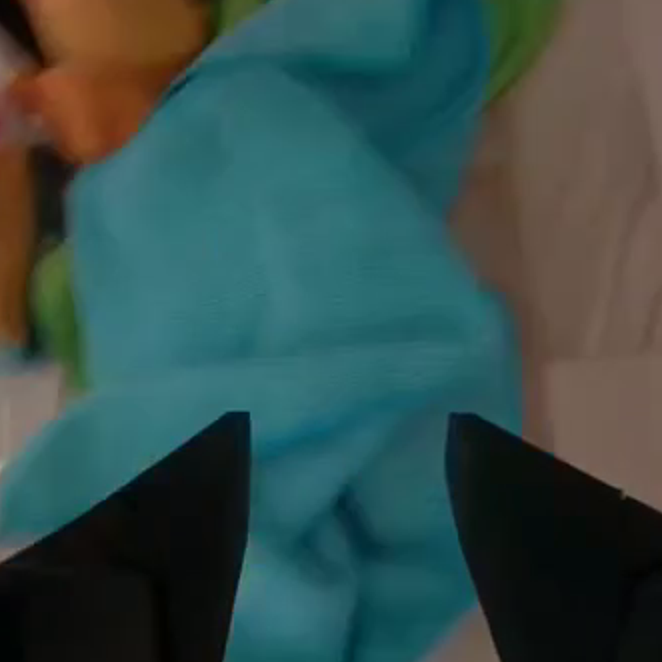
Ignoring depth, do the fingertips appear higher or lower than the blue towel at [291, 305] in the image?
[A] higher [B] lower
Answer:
B
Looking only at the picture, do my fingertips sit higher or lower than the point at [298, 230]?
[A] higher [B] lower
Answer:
B
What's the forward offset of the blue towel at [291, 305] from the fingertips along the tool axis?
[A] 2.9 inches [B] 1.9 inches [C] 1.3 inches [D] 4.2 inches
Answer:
D
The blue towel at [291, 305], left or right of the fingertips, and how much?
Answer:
Left 0.6 inches
